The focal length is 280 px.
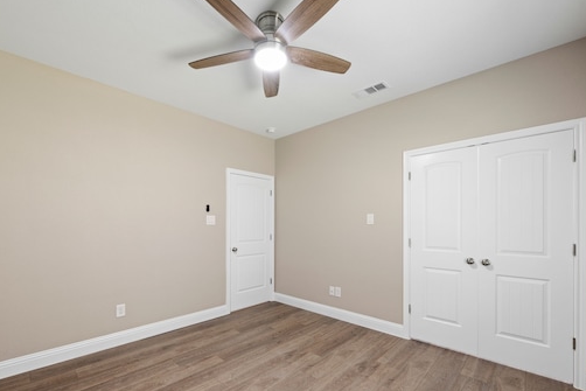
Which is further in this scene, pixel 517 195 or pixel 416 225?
pixel 416 225

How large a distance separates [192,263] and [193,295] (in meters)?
0.42

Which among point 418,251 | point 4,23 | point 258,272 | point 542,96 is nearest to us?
point 4,23

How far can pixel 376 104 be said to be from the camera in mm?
3529

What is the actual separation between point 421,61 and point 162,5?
2129 mm

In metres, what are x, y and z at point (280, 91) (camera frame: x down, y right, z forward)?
(-1.11, -0.15, 3.11)

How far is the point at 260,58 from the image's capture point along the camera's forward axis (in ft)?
6.69

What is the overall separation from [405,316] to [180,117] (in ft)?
11.7

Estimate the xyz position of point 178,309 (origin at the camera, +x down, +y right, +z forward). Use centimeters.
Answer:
(142, -143, 326)

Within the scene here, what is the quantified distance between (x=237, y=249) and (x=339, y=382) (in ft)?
7.51

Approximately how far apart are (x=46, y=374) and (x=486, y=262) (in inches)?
160

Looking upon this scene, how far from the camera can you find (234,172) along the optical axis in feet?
13.3

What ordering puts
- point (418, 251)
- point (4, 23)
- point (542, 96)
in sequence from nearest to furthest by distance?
point (4, 23) < point (542, 96) < point (418, 251)

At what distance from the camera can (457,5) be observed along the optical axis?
6.58ft

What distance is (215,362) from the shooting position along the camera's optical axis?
2.46 m

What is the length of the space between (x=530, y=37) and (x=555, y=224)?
1485mm

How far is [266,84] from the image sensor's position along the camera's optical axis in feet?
7.87

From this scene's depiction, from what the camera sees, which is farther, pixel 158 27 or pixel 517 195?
pixel 517 195

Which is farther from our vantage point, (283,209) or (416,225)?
(283,209)

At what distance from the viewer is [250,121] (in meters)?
3.97

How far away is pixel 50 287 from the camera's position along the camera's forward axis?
2.36 m

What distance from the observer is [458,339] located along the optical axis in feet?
9.16

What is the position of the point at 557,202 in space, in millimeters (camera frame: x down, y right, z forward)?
(74, 2130, 2406)
